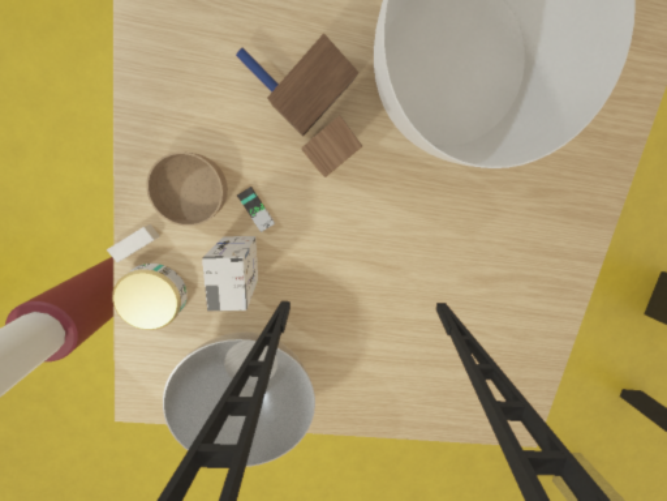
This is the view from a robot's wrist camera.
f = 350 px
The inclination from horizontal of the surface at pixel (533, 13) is 72 degrees.
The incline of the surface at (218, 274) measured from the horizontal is 0 degrees.
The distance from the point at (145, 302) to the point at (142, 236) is 84 millimetres.
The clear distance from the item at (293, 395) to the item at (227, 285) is 41 millimetres.
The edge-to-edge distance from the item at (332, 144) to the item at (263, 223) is 81 millimetres.
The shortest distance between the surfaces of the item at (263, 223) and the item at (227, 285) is 11 millimetres.
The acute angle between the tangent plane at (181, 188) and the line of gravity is 90 degrees.
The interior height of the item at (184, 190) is 27 millimetres.
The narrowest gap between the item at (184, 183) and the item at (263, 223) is 12 millimetres.
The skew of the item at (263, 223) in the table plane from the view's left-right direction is 60 degrees.
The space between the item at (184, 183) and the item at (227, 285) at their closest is 29 millimetres.
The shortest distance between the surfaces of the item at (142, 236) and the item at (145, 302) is 17 millimetres.
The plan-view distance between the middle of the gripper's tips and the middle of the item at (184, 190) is 172 millimetres.
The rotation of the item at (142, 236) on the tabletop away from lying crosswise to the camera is 30 degrees.
